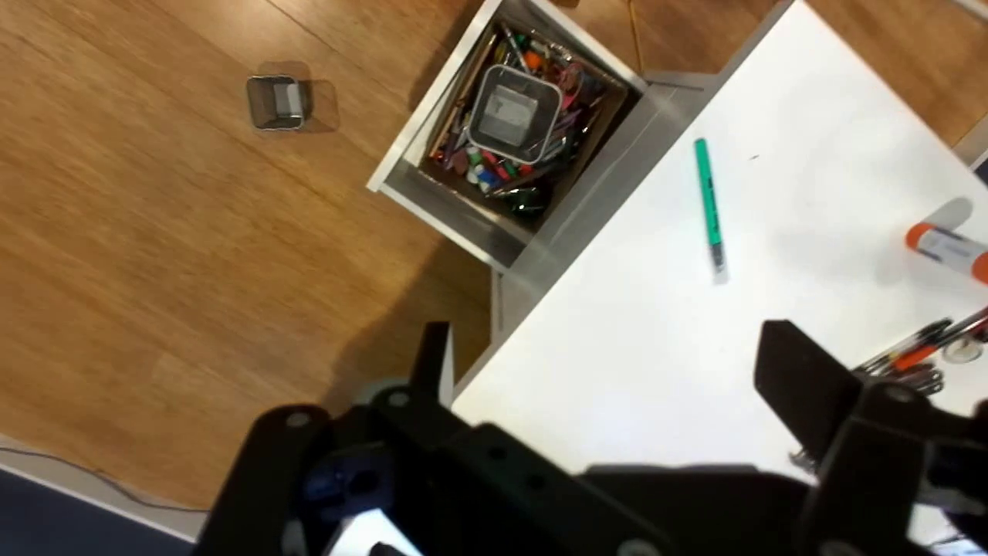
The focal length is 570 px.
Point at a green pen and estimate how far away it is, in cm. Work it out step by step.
Position in the image: (715, 240)
Endpoints: (699, 139), (720, 273)
Size in pixels = √((720 - 699)² + (273 - 139)²) = 136 px
Real size ≈ 12.6 cm
Distance from the camera = focal length · real size / size in pixels = 570 · 12.6 / 136 = 52.8 cm
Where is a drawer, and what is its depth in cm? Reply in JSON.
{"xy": [485, 232], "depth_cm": 89.0}
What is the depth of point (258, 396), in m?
1.437
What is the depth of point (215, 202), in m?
1.236
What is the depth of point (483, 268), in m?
1.302
